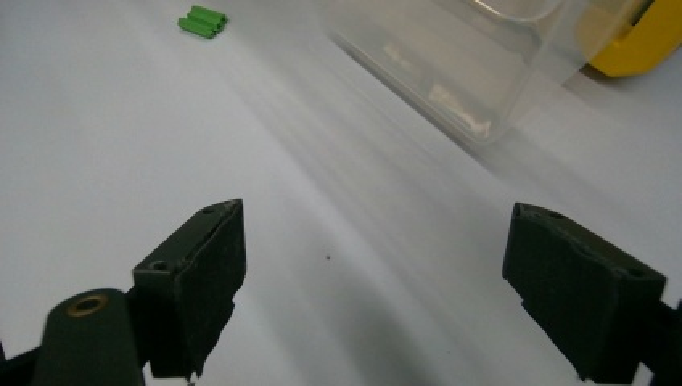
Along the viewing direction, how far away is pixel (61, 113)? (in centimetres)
20.1 centimeters
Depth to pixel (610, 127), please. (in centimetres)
16.6 centimeters
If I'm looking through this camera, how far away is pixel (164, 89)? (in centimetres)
20.1 centimeters
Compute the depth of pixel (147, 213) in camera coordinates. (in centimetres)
16.6 centimeters
